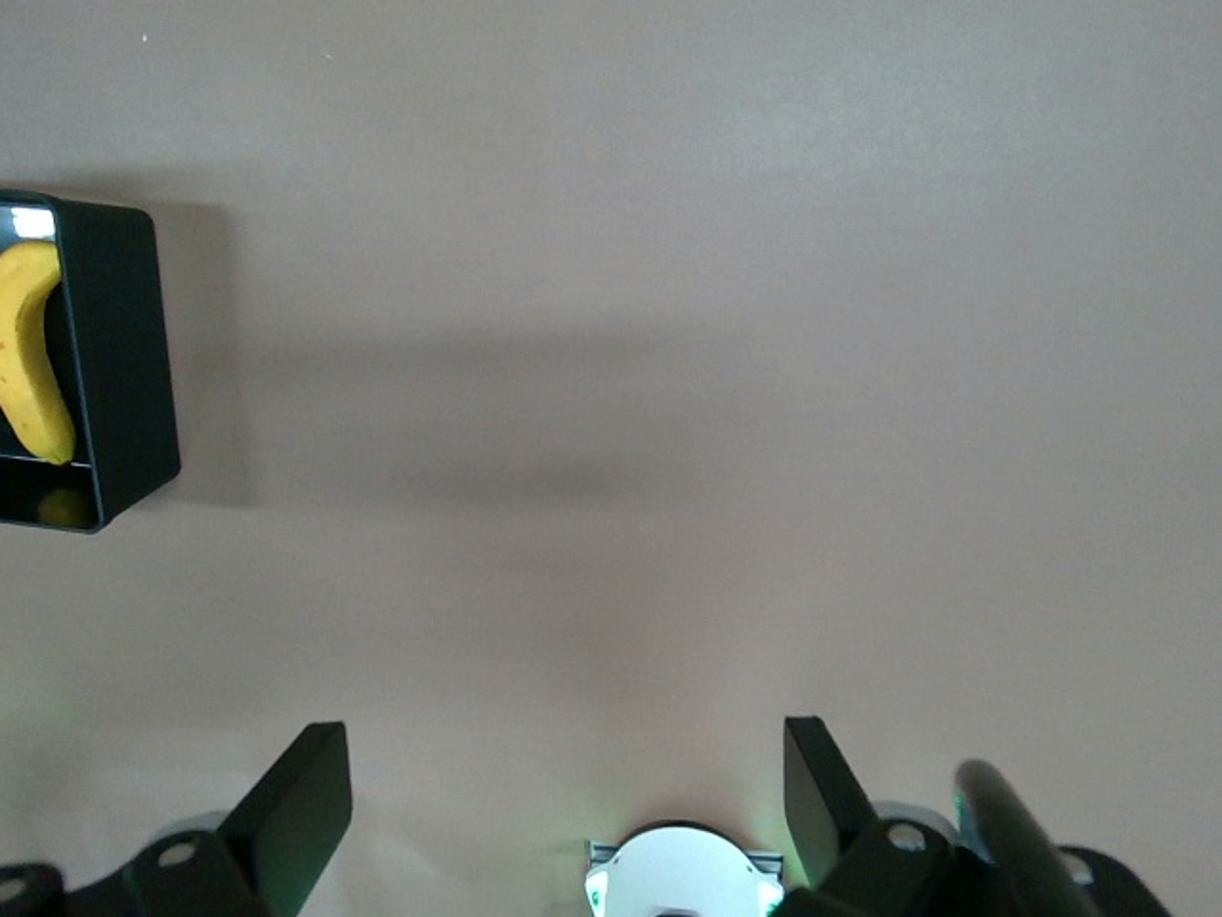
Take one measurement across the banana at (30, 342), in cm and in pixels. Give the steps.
Physical size ~ 16.8 cm
Edge pixels: (21, 241), (41, 456)
Size in the image = sqrt((41 - 21)**2 + (456 - 241)**2) = 216 px
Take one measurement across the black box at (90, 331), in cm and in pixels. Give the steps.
Physical size ~ 24.4 cm
Edge pixels: (90, 203), (90, 532)
Size in the image = 532 - 203 = 329 px
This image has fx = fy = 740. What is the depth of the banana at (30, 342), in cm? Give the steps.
Depth = focal length * physical size / size in the image = 740 * 16.8 / 216 = 57.6 cm
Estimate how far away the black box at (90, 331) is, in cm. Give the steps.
Depth = focal length * physical size / size in the image = 740 * 24.4 / 329 = 54.9 cm
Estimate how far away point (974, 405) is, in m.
0.54
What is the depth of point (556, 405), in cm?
57.7
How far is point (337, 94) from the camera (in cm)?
52.4
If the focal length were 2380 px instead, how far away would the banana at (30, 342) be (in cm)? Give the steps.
Depth = focal length * physical size / size in the image = 2380 * 16.8 / 216 = 185.1 cm
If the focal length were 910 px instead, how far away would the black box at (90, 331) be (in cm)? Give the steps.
Depth = focal length * physical size / size in the image = 910 * 24.4 / 329 = 67.5 cm
